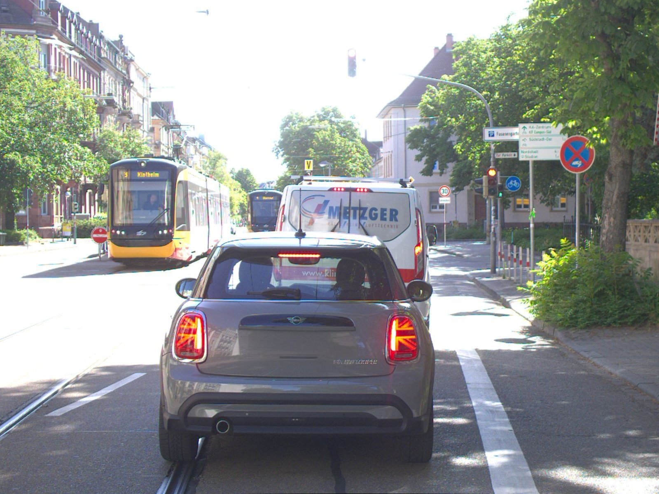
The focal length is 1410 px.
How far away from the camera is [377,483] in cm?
822

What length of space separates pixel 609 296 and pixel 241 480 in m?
12.6

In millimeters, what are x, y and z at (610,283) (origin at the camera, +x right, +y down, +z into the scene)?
(4034, 512, 20231)

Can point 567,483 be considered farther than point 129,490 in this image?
Yes

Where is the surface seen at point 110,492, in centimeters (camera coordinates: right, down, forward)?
(-123, 137, 794)

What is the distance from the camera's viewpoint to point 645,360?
16.2 m

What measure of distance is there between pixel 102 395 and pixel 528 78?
48.4 meters

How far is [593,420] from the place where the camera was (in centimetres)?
1144

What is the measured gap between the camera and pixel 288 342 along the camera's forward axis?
8.34 metres

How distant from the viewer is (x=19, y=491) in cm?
795

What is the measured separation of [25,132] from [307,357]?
7351 cm

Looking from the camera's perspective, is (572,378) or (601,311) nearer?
(572,378)

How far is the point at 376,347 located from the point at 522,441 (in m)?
2.20

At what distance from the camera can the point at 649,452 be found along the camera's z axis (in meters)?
9.80

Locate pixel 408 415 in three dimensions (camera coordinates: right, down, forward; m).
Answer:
(0.46, 0.99, 8.33)

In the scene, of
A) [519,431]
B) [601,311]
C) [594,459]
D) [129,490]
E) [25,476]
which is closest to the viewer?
[129,490]

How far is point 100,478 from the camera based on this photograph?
8.37 meters

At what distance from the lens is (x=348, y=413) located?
828cm

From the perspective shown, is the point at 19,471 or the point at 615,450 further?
the point at 615,450

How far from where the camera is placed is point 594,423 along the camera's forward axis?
36.9 feet

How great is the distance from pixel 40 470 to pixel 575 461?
3.43 m

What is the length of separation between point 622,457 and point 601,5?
37.8ft

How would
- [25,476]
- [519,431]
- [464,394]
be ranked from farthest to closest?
[464,394]
[519,431]
[25,476]
